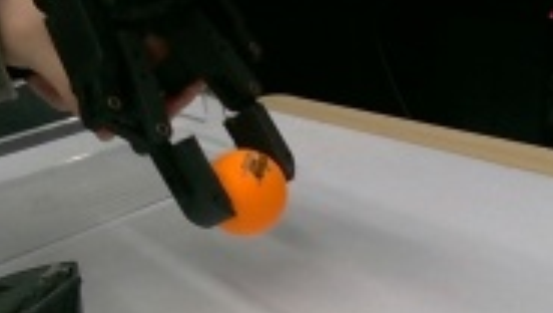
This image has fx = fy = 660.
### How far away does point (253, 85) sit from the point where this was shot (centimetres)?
roughly 32.3 cm

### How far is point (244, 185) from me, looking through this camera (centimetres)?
roughly 29.1 cm

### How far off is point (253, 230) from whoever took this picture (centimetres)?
roughly 29.7 cm

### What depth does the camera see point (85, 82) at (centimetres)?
roughly 27.3 cm

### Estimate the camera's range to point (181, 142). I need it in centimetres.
roughly 28.5 cm

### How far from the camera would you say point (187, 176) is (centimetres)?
roughly 28.3 cm

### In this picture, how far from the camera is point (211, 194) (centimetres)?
roughly 28.5 cm

